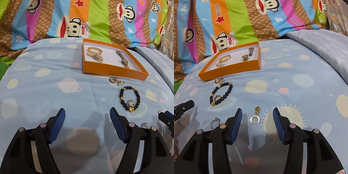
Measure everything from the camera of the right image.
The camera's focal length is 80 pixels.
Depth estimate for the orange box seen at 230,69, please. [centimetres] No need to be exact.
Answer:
21 cm
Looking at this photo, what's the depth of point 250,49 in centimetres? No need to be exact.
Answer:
34 cm
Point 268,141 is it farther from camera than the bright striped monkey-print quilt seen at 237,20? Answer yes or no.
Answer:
no
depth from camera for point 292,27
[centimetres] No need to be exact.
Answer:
43 cm
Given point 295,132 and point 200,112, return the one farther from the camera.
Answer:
point 200,112
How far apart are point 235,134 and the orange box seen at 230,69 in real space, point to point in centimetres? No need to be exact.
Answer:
18 cm
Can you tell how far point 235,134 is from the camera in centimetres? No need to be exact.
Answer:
7 cm
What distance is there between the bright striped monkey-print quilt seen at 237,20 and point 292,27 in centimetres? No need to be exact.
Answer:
39 cm
